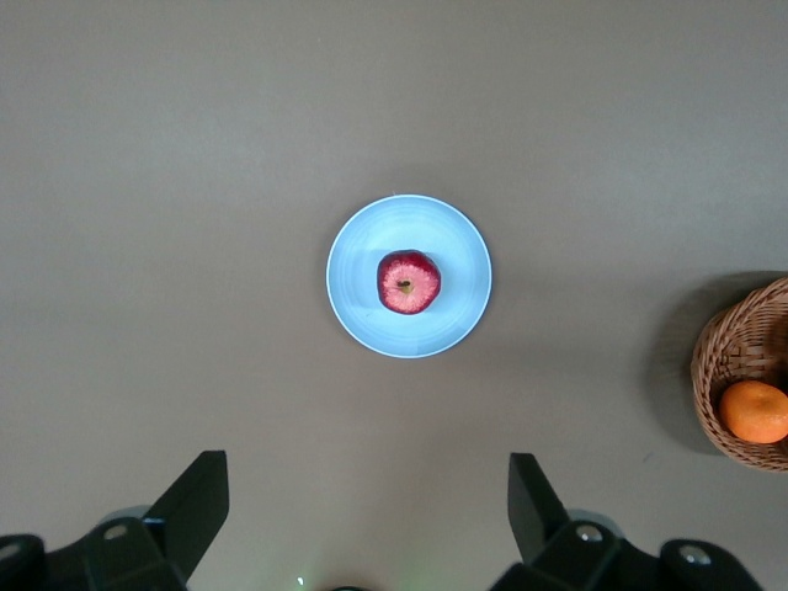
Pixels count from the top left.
Sighting down the gripper, is the apple at (409, 276) within 0.04 metres of that line? -> no
what's the side-to-side gap from the fingers to the blue plate at (403, 222)
Use metres. -> right 0.016 metres
remaining end effector advance to the apple at (409, 276)? Use metres. -> about 0.359 metres
What's the range from the camera to the blue plate at (403, 222)? Use metres. -> about 0.580 metres
